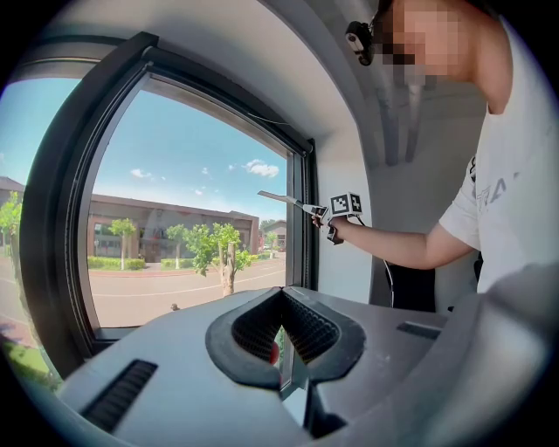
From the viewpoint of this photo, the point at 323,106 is 19.4 inches away.
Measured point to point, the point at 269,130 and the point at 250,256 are 21.1 inches apart.
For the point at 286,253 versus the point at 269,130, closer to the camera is the point at 269,130.
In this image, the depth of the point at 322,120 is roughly 22.7 inches.
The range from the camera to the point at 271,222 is 24.3 inches.
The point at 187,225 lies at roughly 13.5 inches from the camera.
